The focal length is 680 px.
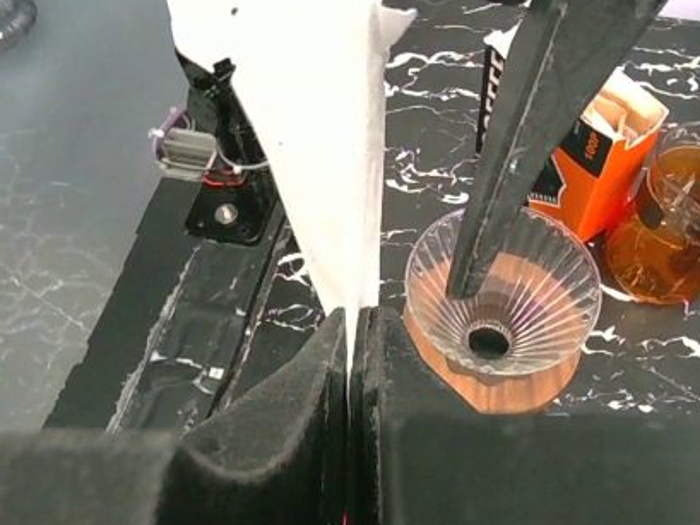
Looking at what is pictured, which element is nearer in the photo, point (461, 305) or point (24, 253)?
point (461, 305)

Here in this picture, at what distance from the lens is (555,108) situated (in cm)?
13.0

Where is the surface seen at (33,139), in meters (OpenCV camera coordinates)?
(-0.312, -0.122, 0.681)

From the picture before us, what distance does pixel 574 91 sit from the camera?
0.127 metres

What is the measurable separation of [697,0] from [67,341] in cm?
69.7

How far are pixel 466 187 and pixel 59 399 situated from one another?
14.79 inches

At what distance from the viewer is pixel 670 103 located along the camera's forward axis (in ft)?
2.054

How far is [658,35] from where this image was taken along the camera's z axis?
675mm

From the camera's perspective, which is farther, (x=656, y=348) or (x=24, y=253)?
(x=24, y=253)

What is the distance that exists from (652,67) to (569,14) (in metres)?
0.614

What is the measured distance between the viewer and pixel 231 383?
1.737 feet

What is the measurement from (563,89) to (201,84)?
433 millimetres

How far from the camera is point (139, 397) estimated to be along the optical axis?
0.529m

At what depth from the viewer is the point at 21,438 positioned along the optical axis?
3.4 centimetres

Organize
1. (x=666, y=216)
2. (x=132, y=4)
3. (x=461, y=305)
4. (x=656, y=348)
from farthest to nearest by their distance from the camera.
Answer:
(x=132, y=4), (x=656, y=348), (x=666, y=216), (x=461, y=305)

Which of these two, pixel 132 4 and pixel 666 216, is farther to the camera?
pixel 132 4

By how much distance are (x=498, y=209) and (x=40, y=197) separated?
0.592 meters

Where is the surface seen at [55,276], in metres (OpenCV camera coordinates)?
(-0.251, 0.011, 0.593)

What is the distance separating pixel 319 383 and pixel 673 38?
71.3cm

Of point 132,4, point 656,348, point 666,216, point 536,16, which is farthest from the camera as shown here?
point 132,4

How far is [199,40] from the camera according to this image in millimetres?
481

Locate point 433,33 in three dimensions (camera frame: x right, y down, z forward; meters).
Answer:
(0.090, -0.244, 0.705)

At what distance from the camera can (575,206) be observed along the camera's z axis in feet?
1.692
